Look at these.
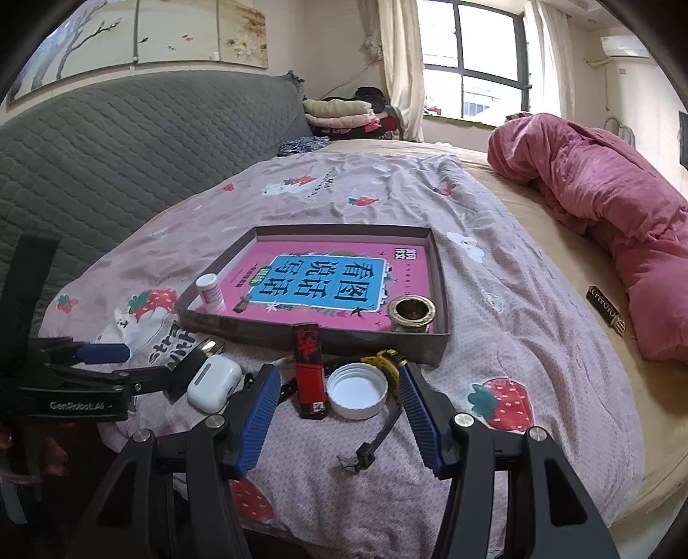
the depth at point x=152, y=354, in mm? ~248 mm
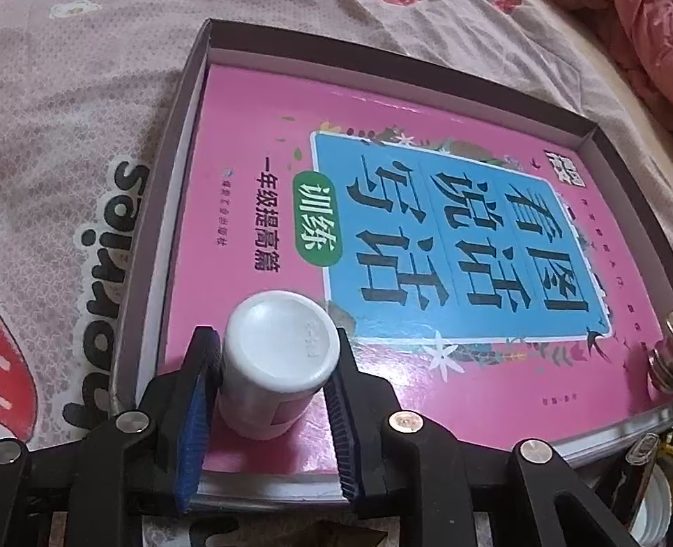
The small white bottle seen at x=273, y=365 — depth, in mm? ~90 mm
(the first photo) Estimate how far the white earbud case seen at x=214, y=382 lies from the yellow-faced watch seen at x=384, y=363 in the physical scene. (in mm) ~156 mm
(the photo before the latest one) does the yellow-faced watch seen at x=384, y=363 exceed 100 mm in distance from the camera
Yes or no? Yes
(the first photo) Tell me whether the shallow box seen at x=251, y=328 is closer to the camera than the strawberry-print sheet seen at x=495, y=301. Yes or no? Yes
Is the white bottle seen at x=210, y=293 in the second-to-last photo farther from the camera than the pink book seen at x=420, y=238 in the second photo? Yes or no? Yes
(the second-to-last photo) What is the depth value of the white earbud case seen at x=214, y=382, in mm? ~217 mm
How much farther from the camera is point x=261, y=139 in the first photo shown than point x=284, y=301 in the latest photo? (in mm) 1071 mm
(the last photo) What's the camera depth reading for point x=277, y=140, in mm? ~201 mm
